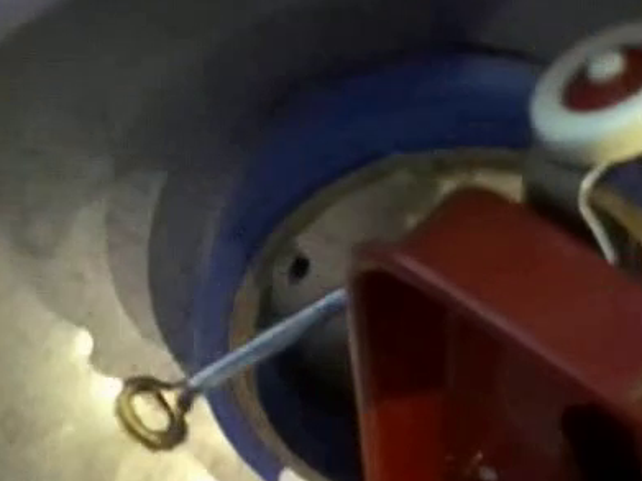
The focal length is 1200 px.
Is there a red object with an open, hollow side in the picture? Yes, there is a red hollow object in the picture.
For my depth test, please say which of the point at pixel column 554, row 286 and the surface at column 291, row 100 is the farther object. The surface at column 291, row 100
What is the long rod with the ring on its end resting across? The blue rim
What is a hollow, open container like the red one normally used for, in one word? Holding
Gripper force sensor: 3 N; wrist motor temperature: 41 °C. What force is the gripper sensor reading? The gripper force sensor is reading 3 N.
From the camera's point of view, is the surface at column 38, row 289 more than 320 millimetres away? No
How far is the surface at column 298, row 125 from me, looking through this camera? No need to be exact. 205 millimetres
